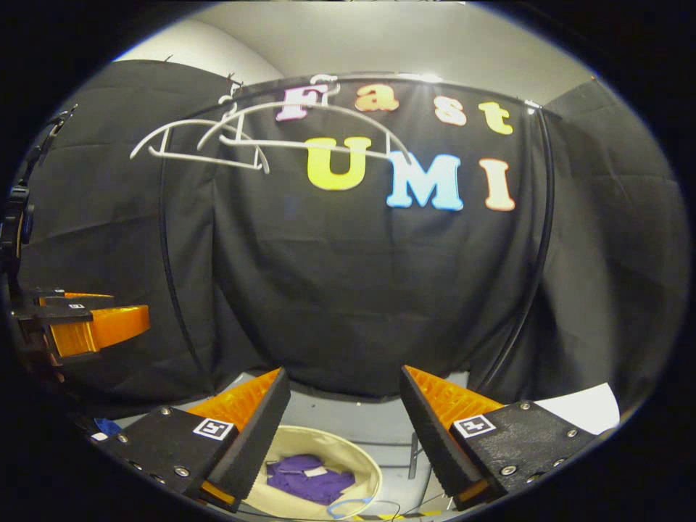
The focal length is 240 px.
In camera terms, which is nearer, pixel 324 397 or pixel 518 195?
pixel 518 195

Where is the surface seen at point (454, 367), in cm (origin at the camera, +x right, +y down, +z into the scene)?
(71.4, 79.2, 127.2)

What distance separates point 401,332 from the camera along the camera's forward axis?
1129 millimetres

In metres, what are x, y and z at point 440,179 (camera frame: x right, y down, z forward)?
(0.447, -0.448, 0.997)

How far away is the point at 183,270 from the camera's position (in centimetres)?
88.2

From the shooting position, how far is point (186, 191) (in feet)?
2.883

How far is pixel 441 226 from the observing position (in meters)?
1.031

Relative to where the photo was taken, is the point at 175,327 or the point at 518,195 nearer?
the point at 175,327

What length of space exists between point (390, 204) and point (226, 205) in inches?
32.03

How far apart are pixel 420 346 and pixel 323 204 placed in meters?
0.985

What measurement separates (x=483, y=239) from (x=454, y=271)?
244 millimetres

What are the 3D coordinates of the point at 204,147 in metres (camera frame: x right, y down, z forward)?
(-0.754, -0.692, 0.920)

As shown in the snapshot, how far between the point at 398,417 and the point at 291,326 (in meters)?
0.863

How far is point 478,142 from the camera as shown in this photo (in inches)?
36.66

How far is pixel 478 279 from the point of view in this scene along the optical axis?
3.491ft

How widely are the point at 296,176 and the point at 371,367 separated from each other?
120.8cm

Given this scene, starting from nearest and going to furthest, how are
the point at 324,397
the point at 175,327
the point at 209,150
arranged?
1. the point at 175,327
2. the point at 209,150
3. the point at 324,397

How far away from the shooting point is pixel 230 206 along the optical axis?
104.0 centimetres

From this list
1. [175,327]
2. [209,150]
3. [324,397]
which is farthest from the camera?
[324,397]

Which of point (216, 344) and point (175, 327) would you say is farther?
point (216, 344)

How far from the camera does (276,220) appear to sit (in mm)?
1065

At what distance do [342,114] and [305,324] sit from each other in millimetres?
1251

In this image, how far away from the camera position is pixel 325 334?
112.5 cm
